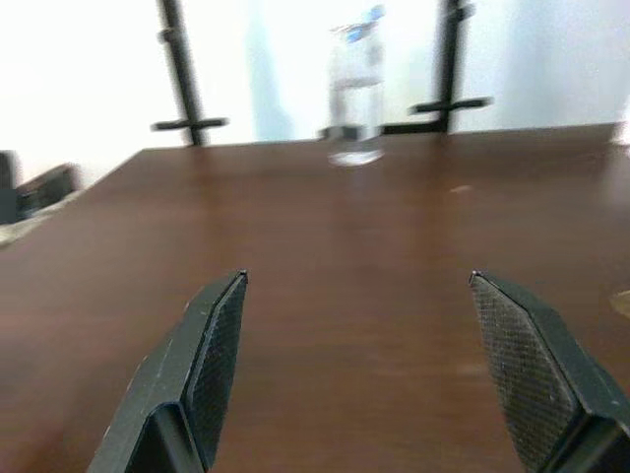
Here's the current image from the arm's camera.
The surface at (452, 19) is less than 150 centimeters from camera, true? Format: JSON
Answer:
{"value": true}
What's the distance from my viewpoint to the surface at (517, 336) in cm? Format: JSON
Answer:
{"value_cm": 8.5}
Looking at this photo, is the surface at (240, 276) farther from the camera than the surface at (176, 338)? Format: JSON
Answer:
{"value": true}
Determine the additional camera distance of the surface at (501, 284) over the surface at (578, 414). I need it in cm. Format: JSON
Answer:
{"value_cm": 3.2}
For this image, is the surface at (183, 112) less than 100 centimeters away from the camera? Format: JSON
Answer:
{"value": true}
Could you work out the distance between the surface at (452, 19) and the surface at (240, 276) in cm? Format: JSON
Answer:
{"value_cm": 72.8}
